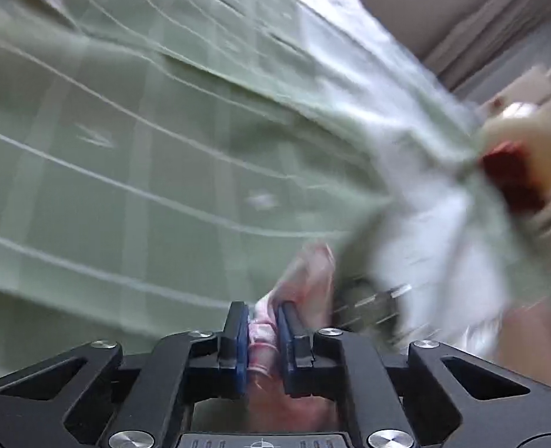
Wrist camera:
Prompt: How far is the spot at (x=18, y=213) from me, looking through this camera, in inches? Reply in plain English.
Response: Estimated at 5.4 inches.

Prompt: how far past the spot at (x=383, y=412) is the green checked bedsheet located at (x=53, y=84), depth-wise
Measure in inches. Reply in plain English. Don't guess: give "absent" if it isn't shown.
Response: Around 4.4 inches deeper.

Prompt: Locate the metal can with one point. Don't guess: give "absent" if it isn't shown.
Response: absent

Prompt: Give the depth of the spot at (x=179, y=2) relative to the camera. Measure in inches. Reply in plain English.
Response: About 13.0 inches from the camera.

